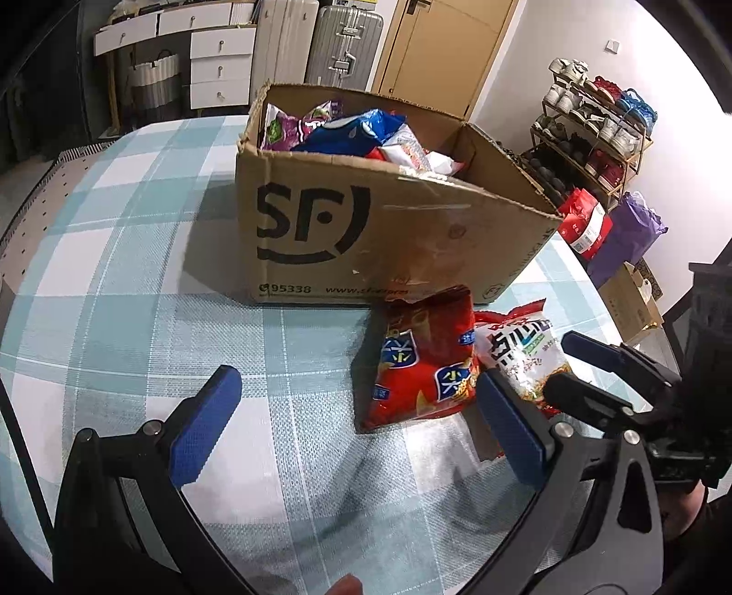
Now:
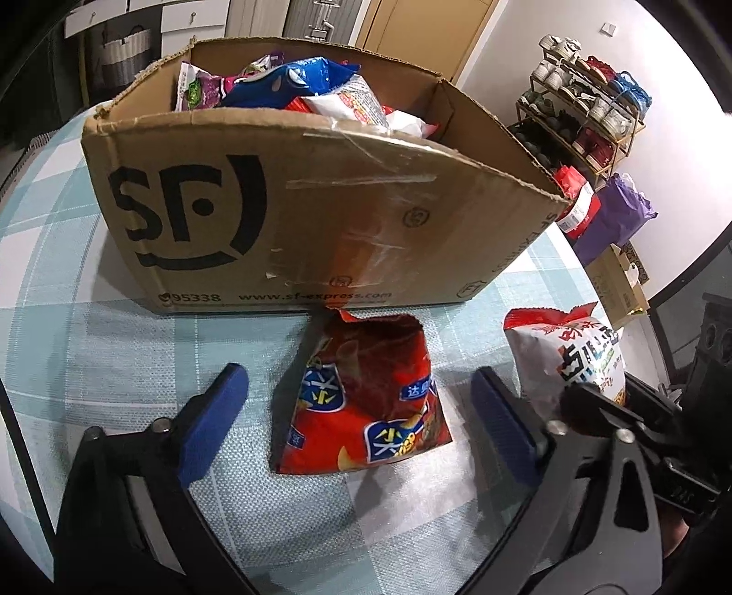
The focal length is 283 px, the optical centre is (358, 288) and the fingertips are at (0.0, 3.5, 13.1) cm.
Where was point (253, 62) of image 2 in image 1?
[318, 107]
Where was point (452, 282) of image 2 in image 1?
[479, 284]
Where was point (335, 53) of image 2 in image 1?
[384, 104]
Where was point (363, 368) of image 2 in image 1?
[432, 329]
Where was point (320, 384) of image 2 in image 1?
[398, 348]
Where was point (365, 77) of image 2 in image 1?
[409, 125]
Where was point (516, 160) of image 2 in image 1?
[524, 190]
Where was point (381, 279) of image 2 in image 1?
[430, 279]
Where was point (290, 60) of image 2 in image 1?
[357, 112]
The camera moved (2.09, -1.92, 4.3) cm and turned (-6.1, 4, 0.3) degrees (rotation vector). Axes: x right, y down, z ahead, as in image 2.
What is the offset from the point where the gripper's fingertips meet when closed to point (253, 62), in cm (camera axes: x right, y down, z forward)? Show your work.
Match in image 1: (318, 107)
Lens distortion: too large to triangulate
Depth ≈ 12.6 cm
Right of the camera ≈ -6.6 cm
Down from the camera ≈ -14.3 cm
Offset = (right, down, depth) − fingertips = (-6.6, -14.3, 12.6) − (0.0, 3.5, 13.1) = (-6.6, -17.8, -0.5) cm
Is that point where the fingertips would close? no
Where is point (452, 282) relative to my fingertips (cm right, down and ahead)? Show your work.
Match in image 1: (479, 284)
Lens distortion: small
Without the rotation = (479, 284) rotated by (6.1, -4, -0.3) degrees = (457, 254)
Parallax in y = 254 − 282 = -28 px
Pixels from centre = 254 − 288 = -34 px
Depth = (focal length × move down − pixels from centre × move ahead) / parallax = (283 × (-1.92) − (-34) × 4.3) / (-28) = (-543.36 − (-146.2)) / (-28) = -397.16 / (-28) = 14.2 cm
Right of the camera ≈ 4.9 cm
Down from the camera ≈ -0.3 cm
Offset = (right, down, depth) − fingertips = (4.9, -0.3, 14.2) − (0.0, 3.5, 13.1) = (4.9, -3.8, 1.1) cm
Is that point where the fingertips would close? no
